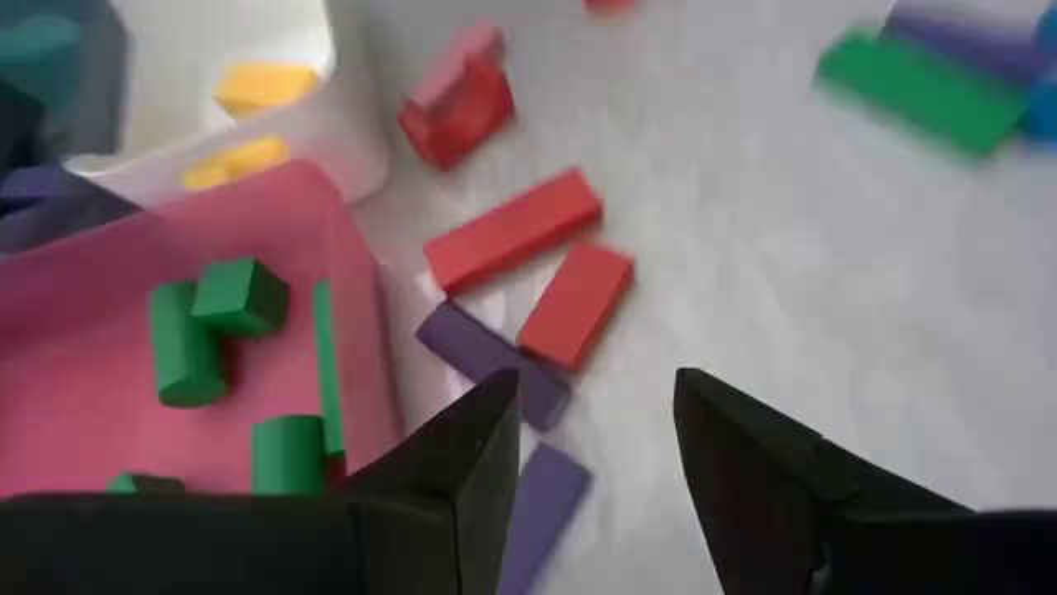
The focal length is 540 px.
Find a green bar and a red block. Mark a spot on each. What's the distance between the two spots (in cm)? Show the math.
Green bar: at (955, 101), depth ≈ 25.2 cm
Red block: at (483, 248), depth ≈ 26.7 cm
Offset across the image ≈ 23.6 cm
Depth offset = 26.7 - 25.2 = 1.5 cm
Total distance = sqrt(offset across the image^2 + depth offset^2) = sqrt(23.6^2 + 1.5^2) = 23.6 cm
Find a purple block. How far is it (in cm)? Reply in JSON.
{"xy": [456, 337], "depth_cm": 25.0}
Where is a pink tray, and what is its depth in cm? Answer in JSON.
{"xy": [90, 428], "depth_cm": 28.0}
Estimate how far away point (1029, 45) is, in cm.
25.7
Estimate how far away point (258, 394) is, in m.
0.272
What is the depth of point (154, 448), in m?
0.269
